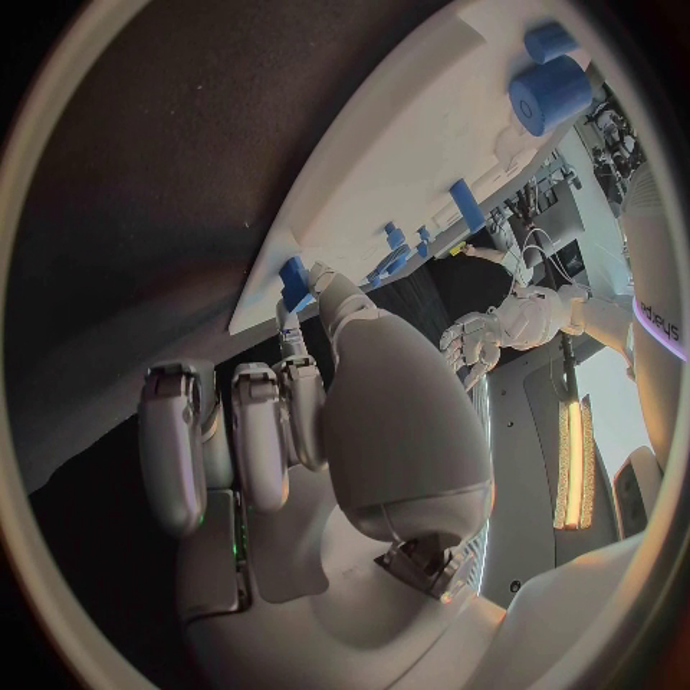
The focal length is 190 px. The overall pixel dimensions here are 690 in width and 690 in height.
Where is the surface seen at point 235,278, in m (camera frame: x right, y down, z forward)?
(-0.066, -0.034, 0.108)

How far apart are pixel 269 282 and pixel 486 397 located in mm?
3327

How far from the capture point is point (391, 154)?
61mm

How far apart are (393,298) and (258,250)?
1451 millimetres

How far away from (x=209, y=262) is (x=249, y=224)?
0.026 metres

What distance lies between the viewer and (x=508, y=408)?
1.872 meters

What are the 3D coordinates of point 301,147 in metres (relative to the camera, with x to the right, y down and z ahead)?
(-0.016, -0.064, 0.061)

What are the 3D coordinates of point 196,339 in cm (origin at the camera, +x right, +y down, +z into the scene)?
(-12.0, -0.4, 13.4)

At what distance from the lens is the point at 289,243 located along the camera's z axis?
0.103m

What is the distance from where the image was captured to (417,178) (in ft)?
0.291

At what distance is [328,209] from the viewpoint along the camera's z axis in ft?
0.246

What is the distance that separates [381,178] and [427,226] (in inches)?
8.70

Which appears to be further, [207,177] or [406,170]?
[406,170]

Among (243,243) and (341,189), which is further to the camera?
(243,243)

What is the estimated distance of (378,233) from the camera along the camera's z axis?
0.139m

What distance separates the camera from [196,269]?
3.09 inches

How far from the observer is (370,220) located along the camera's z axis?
109 millimetres

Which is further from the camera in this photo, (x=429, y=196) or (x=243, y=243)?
(x=429, y=196)

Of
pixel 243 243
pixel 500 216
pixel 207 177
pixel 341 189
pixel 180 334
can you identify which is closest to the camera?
pixel 207 177

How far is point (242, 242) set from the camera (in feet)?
0.285

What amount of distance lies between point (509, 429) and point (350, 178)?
2617mm

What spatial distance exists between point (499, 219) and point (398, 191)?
1685 mm

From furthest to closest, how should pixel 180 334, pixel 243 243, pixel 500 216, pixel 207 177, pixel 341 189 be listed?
1. pixel 500 216
2. pixel 180 334
3. pixel 243 243
4. pixel 341 189
5. pixel 207 177
